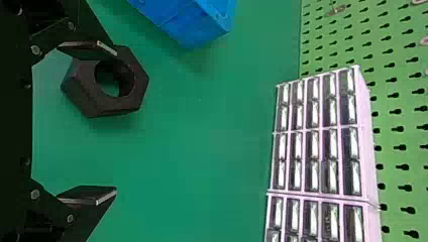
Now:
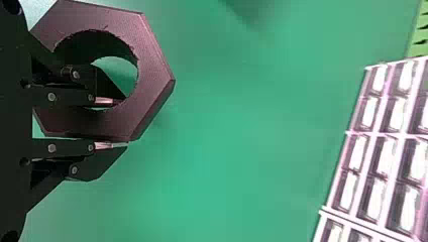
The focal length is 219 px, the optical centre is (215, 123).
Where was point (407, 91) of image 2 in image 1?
[301, 100]
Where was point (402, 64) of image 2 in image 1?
[296, 82]
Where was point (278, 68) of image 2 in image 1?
[221, 99]
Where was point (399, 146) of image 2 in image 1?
[303, 138]
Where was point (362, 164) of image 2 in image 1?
[286, 154]
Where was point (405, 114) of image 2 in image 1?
[303, 116]
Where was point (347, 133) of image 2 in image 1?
[273, 134]
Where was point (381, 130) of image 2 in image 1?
[292, 128]
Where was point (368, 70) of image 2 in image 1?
[278, 87]
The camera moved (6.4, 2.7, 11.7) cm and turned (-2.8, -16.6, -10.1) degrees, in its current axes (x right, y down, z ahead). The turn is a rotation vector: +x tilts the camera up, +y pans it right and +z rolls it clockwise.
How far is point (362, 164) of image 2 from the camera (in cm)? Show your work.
Match in image 1: (286, 154)
Lens distortion: small
Corrected for the turn = (286, 154) rotated by (2.8, 16.6, 10.1) degrees = (358, 167)
Shift in x = 358 − 362 = -4 px, too small to triangulate
Depth ≈ 39.1 cm
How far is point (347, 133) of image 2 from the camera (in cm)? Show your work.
Match in image 1: (273, 134)
Lens distortion: small
Corrected for the turn = (273, 134) rotated by (2.8, 16.6, 10.1) degrees = (346, 141)
Shift in y = 141 − 133 = 8 px, too small to triangulate
Depth ≈ 44.2 cm
